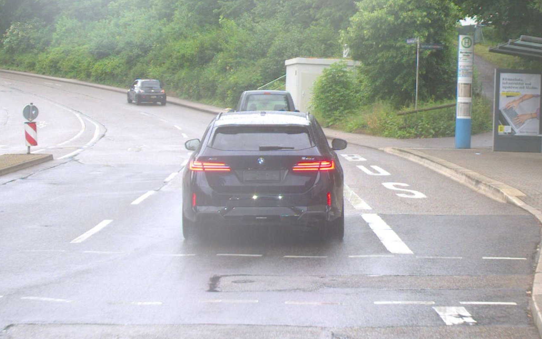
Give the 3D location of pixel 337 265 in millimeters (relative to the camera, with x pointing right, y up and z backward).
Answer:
(720, -1030, -15459)

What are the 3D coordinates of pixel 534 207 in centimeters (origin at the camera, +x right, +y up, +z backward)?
(411, -58, -2235)

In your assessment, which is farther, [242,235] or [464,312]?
[242,235]

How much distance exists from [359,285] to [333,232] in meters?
2.87

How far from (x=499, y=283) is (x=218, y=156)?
11.8 ft

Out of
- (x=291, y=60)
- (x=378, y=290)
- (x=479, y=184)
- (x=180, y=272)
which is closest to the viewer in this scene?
(x=378, y=290)

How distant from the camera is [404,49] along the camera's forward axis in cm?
5396

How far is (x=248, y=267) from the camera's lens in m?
15.2

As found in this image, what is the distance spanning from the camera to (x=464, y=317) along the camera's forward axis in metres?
11.1

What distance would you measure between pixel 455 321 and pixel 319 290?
221cm

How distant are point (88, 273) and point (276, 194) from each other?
86.9 inches

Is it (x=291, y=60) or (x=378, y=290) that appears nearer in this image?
(x=378, y=290)

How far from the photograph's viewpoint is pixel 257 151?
15.5 m

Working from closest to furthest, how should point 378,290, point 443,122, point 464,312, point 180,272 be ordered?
point 464,312, point 378,290, point 180,272, point 443,122

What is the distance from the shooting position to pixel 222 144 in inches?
615

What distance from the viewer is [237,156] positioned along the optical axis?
15572mm

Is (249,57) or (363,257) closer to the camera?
(363,257)

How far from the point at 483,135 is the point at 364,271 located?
1130 inches

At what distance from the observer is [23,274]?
45.5 ft

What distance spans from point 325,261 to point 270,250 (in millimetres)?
606

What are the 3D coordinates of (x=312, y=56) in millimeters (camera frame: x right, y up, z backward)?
(2156, 5746, -73476)

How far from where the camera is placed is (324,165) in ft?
50.7

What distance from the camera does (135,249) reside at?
15.4 meters
